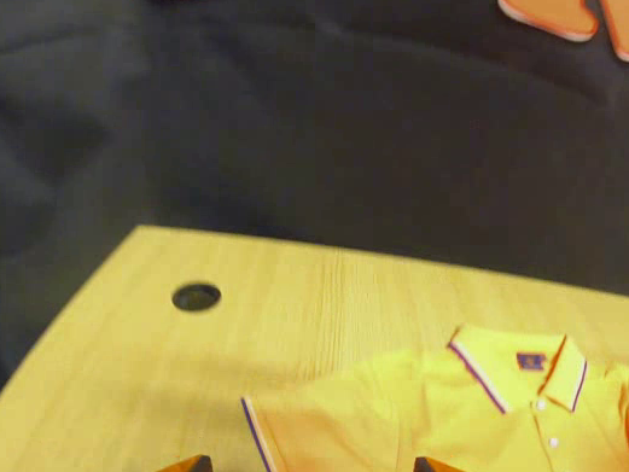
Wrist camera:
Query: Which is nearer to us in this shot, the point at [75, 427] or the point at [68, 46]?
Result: the point at [75, 427]
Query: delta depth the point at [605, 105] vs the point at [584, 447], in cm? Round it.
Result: 14 centimetres
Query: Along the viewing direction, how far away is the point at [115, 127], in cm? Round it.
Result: 48 centimetres
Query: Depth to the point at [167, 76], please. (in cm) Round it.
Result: 43 centimetres
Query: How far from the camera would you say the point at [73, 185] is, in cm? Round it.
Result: 51 centimetres
